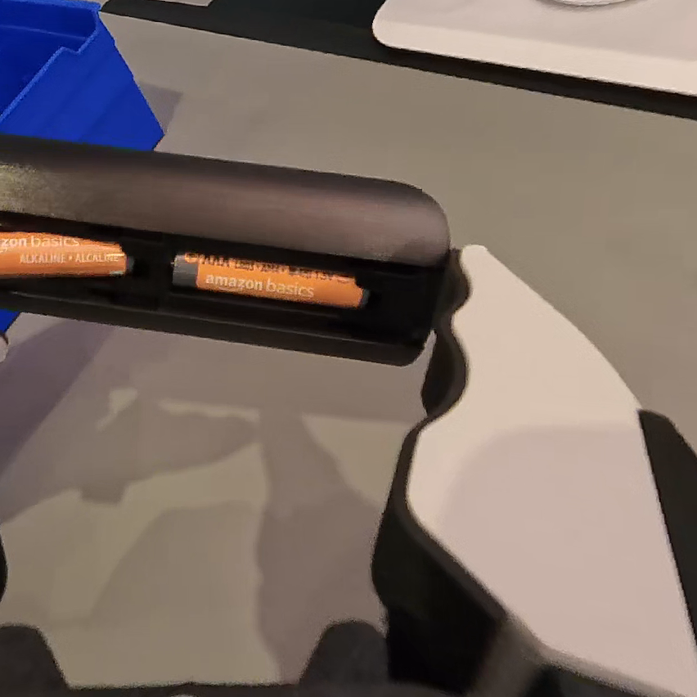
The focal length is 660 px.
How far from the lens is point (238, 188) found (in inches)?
5.22

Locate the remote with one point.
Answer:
[55,191]

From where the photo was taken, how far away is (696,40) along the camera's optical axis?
0.327 metres

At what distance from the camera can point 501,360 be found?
4.06 inches

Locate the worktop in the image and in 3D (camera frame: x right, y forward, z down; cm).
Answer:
[599, 259], at (9.3, 29.6, -4.0)

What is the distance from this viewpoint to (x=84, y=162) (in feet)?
0.419

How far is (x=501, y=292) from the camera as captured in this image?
0.387 ft

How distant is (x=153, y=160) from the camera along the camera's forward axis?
0.132 meters

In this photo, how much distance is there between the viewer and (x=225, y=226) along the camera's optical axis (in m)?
0.132

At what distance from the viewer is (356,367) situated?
30.4 centimetres
